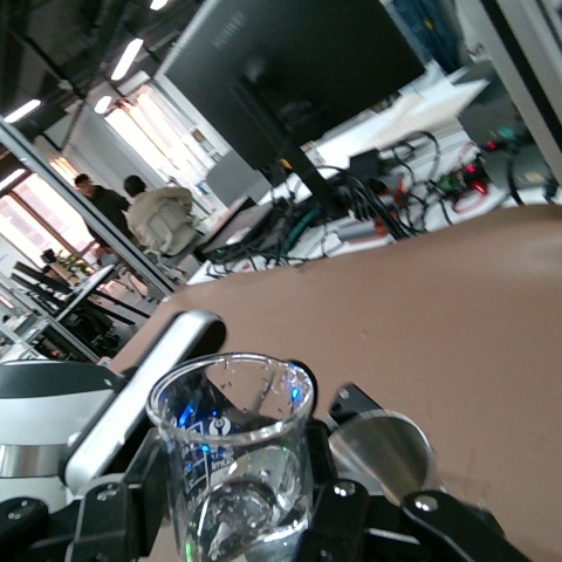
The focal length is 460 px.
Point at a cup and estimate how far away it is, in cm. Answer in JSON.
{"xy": [231, 412], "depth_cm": 16.3}
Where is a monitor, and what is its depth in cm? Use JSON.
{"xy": [278, 70], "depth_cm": 85.5}
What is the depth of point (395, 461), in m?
0.188
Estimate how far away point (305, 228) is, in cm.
100.0
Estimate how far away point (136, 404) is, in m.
0.231
